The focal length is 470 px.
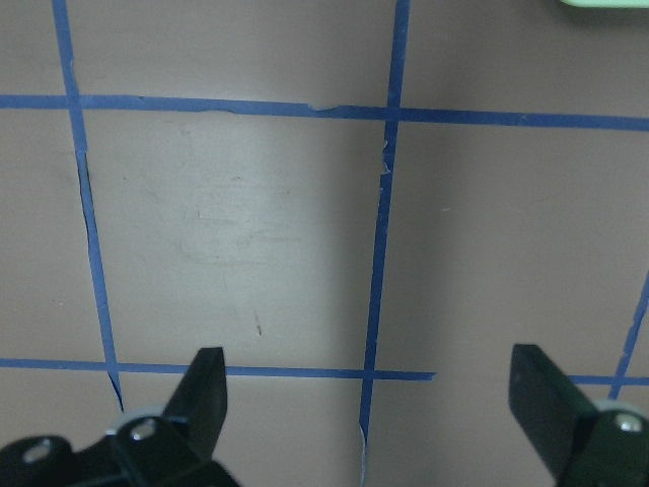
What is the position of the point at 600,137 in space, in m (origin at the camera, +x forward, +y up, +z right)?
(0.367, 0.081, 0.208)

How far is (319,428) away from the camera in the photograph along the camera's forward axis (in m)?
0.47

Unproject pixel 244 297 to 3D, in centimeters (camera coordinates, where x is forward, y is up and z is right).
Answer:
(41.3, -4.9, -7.6)

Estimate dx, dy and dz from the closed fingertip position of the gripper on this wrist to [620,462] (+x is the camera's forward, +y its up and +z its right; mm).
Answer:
(-74, -1, 40)

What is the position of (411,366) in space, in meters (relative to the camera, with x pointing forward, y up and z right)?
(0.443, -0.116, 0.073)

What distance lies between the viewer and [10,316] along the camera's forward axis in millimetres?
419

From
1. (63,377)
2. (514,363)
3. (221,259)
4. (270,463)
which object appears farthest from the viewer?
(270,463)

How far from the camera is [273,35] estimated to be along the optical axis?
337 millimetres

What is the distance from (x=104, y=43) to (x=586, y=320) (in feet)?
1.49

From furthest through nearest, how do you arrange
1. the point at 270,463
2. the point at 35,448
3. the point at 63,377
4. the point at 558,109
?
1. the point at 270,463
2. the point at 63,377
3. the point at 558,109
4. the point at 35,448

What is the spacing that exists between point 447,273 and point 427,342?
0.07 metres

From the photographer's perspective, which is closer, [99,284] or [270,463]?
[99,284]

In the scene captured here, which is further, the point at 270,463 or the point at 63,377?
the point at 270,463

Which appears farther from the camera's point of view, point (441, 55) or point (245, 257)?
point (245, 257)

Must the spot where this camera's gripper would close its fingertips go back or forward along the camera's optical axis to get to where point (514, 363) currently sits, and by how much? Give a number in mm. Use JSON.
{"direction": "back", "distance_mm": 18}

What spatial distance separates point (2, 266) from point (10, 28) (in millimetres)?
191

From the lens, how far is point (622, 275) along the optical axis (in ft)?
1.35

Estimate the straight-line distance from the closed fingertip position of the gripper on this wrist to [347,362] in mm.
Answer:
291

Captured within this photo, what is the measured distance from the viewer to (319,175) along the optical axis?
14.73 inches

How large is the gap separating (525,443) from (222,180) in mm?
393

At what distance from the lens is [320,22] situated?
0.34 metres

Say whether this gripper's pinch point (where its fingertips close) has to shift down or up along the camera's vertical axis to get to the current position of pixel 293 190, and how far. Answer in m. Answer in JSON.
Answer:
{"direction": "up", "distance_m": 0.080}

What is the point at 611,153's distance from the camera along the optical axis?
0.37 metres

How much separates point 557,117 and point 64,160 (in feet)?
1.25

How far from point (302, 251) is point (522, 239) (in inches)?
7.27

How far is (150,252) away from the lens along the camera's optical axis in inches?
15.60

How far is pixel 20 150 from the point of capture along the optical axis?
0.36 metres
